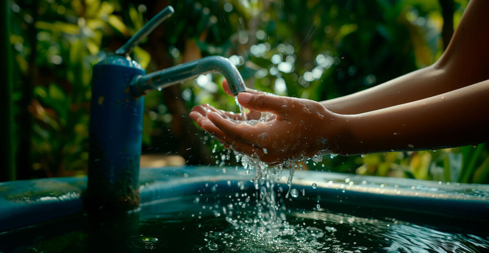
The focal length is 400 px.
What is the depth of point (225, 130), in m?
0.412
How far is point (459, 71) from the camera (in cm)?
52.9
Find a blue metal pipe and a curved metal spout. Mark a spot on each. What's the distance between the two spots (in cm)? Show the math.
Blue metal pipe: pixel (115, 135), depth ≈ 50.1 cm
Curved metal spout: pixel (187, 74), depth ≈ 46.5 cm
Offset in the image plane ≈ 11.9 cm
Depth offset = 50.1 - 46.5 = 3.6 cm
Total distance = sqrt(offset in the image plane^2 + depth offset^2) = sqrt(11.9^2 + 3.6^2) = 12.4 cm
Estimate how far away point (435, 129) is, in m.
0.382
